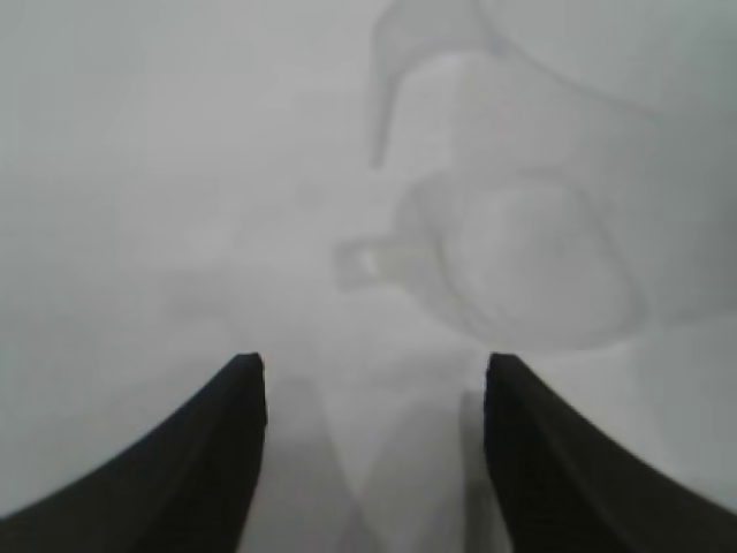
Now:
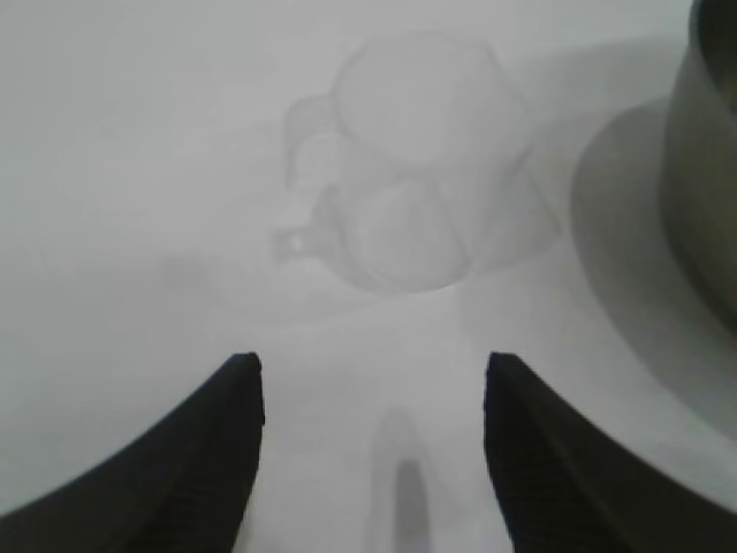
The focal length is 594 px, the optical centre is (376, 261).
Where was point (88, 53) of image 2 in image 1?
[106, 14]
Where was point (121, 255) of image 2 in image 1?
[104, 277]
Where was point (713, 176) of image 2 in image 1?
out of view
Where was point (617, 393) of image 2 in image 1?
out of view
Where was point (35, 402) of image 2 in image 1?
out of view
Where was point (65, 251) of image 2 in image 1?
[22, 267]
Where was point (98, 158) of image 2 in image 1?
[95, 140]
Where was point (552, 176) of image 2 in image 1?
out of view
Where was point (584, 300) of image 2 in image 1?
out of view
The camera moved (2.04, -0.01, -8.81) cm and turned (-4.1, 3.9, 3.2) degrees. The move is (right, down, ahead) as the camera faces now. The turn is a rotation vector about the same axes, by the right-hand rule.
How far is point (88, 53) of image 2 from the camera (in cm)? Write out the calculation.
Match in image 1: (106, 14)
Lens distortion: small
Without the rotation = (106, 14) rotated by (4.1, -3.9, -3.2) degrees = (30, -30)
Disparity in y = -30 - 53 = -83 px
Pixels from centre = -30 - 261 = -291 px
Depth = (focal length * move down - pixels from centre * move ahead) / disparity = (594 * (-0.01) - (-291) * (-8.81)) / (-83) = (-5.94 - 2563.71) / (-83) = -2569.65 / (-83) = 31.0 cm
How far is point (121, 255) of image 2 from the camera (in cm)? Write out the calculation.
Match in image 1: (104, 277)
Lens distortion: small
Without the rotation = (104, 277) rotated by (4.1, -3.9, -3.2) degrees = (54, 251)
Disparity in x = 54 - 121 = -67 px
Pixels from centre = 54 - 376 = -322 px
Depth = (focal length * move right - pixels from centre * move ahead) / disparity = (594 * 2.04 - (-322) * (-8.81)) / (-67) = (1211.76 - 2836.82) / (-67) = -1625.06 / (-67) = 24.3 cm
